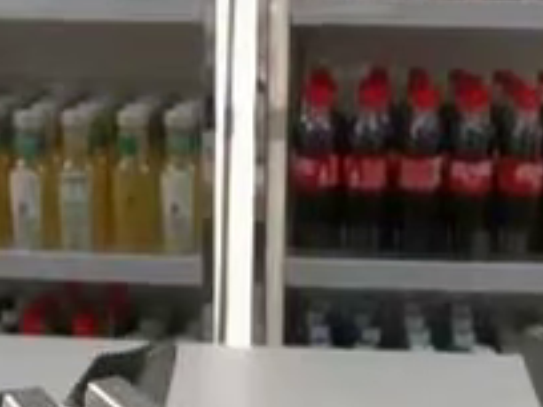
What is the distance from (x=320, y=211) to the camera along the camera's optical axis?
1223mm

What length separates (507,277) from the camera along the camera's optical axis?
3.885 feet

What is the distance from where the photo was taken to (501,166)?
118.8cm

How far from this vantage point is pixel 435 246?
1.224m

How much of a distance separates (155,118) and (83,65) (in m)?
0.346

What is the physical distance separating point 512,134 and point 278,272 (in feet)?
1.212

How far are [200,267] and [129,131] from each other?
0.213m

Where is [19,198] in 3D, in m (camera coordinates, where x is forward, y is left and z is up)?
(1.260, 0.349, 0.009)

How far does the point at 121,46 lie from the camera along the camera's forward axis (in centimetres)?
154.2

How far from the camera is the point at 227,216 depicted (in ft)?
3.660

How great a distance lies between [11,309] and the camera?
4.733ft

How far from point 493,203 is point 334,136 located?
0.240 m

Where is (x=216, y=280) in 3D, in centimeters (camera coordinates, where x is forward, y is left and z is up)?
(113.6, 6.7, -9.7)

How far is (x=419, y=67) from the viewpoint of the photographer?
1.483 m

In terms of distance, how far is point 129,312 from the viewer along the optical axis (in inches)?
55.66

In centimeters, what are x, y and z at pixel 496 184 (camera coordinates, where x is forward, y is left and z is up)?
(119.5, -31.0, 2.6)
